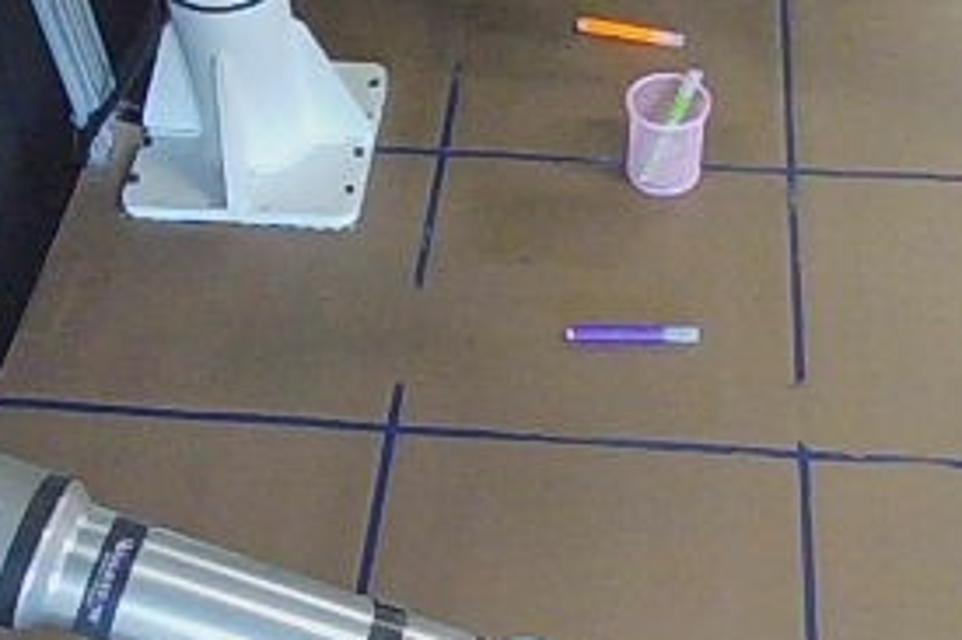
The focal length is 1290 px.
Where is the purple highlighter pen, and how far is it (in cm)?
(575, 333), 132.0 cm
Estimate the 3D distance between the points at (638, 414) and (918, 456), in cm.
27.0
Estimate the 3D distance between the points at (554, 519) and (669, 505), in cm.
10.9
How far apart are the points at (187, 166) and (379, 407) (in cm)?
40.8
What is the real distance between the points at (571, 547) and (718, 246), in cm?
41.5
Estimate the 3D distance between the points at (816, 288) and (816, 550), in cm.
32.4
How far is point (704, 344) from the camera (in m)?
1.31
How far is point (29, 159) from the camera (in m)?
1.54
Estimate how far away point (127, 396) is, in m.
1.27
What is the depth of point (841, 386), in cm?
128.6
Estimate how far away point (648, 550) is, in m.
1.17
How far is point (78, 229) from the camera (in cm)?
140.5
